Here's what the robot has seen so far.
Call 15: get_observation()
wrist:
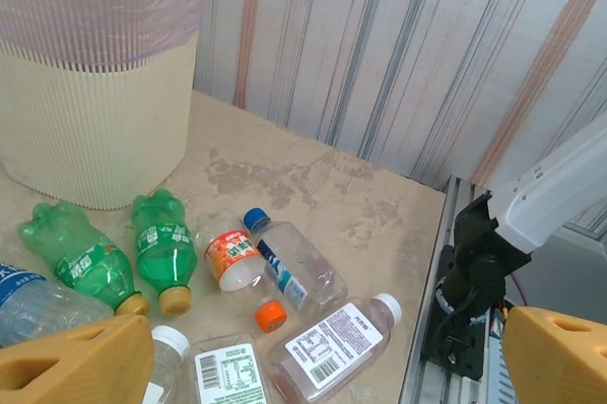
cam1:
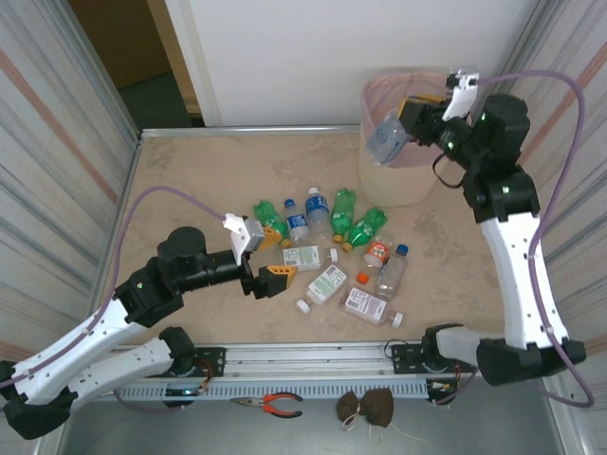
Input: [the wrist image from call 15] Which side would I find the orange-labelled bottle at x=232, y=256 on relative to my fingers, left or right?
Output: left
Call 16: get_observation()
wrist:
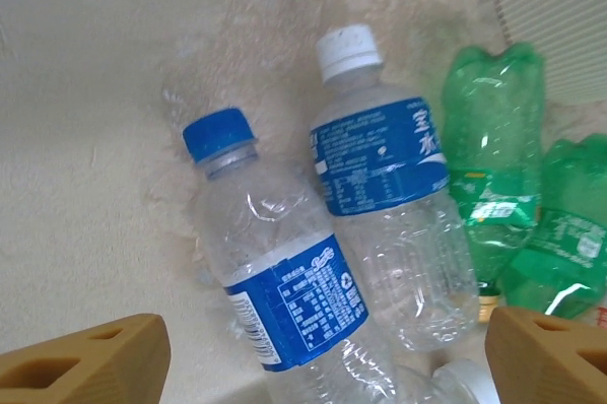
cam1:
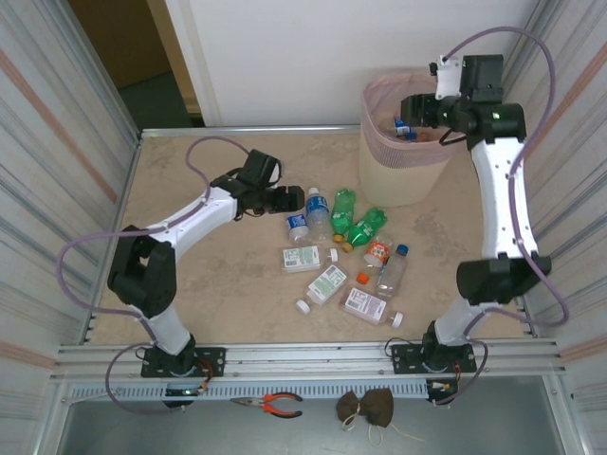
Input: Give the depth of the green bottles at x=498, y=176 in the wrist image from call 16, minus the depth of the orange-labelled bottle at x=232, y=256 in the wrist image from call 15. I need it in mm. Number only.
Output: -215
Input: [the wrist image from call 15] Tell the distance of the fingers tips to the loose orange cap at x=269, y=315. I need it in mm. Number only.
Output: 327
